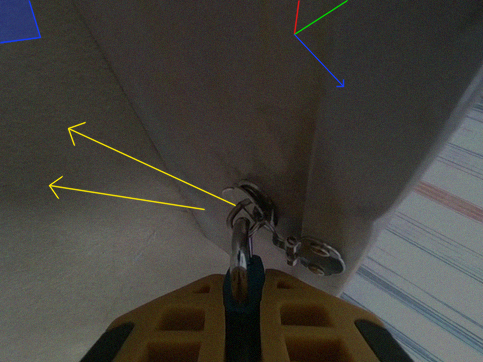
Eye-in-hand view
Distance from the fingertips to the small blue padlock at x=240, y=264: 2 centimeters.
